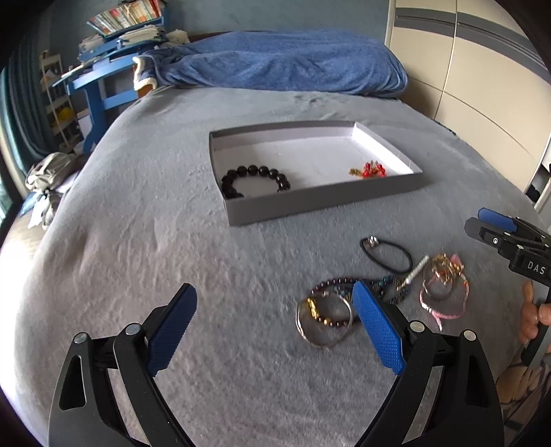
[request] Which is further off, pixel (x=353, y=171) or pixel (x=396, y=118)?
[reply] Pixel (x=396, y=118).
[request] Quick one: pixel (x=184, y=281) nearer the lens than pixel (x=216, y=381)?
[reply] No.
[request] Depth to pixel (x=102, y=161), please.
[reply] 30.1 cm.
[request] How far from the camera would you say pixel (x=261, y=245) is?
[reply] 20.3 cm.
